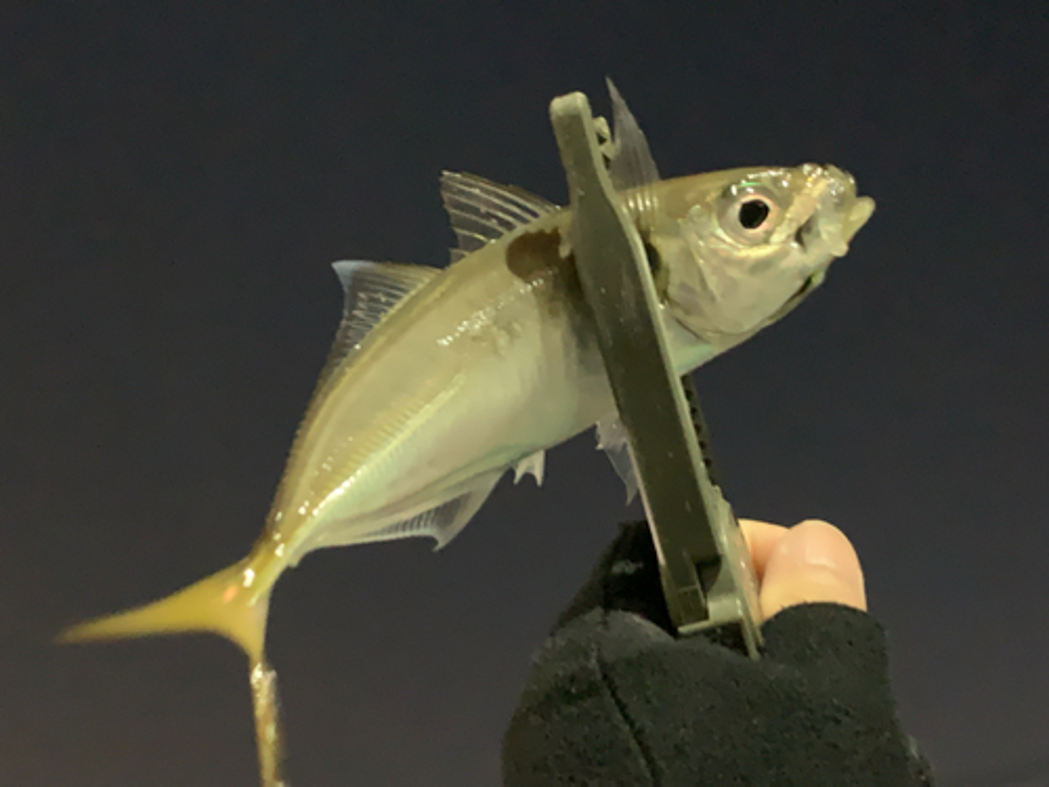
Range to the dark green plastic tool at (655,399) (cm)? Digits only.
18.1
